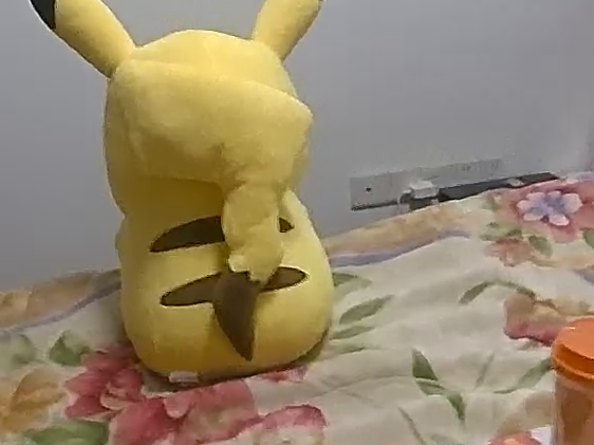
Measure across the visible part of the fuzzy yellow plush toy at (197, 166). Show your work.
Actual span: about 36.4 cm
Edges: (184, 30), (219, 377)
Span in the image = sqrt((219 - 184)^2 + (377 - 30)^2) = 349 px
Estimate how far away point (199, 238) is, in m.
0.802
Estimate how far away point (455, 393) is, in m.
0.759
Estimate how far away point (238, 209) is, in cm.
75.6
